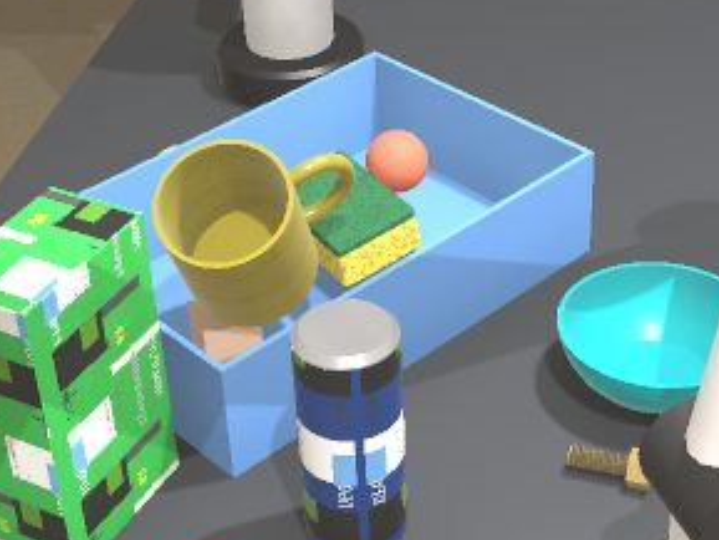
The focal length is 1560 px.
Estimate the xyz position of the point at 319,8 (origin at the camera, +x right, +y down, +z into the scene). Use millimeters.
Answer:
(-30, -197, 1168)

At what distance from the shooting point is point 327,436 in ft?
2.478

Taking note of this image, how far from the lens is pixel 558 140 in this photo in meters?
0.991

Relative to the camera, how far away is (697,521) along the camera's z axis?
26.55 inches

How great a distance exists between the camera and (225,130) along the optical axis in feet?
3.357

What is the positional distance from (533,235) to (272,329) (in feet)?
0.564

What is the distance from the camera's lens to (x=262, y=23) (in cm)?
116.8

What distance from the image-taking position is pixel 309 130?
1.080 metres

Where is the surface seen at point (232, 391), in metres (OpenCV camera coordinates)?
(-0.067, 0.064, 0.830)

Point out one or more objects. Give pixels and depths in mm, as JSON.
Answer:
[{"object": "sponge", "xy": [359, 225], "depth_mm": 940}, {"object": "can", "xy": [352, 426], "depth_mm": 749}, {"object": "mug", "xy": [235, 217], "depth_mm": 934}, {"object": "ball", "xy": [396, 160], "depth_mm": 966}]

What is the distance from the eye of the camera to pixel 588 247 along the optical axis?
1.019m

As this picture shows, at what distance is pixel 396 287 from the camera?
0.892 m

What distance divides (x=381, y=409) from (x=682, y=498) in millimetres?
149
